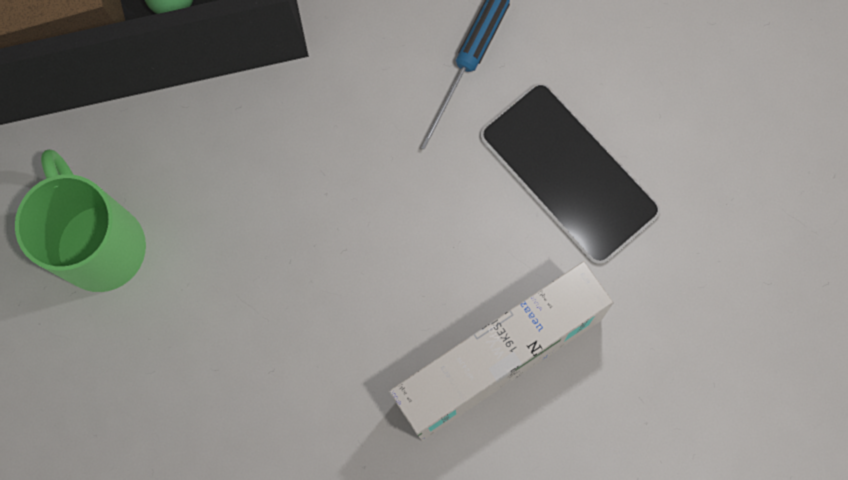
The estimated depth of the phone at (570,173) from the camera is 1017 mm.
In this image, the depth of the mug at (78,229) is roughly 1028 mm.
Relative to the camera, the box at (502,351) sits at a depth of 903 mm.
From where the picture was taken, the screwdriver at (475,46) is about 1032 mm away.
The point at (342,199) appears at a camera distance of 1028 mm.
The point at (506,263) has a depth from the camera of 1011 mm.
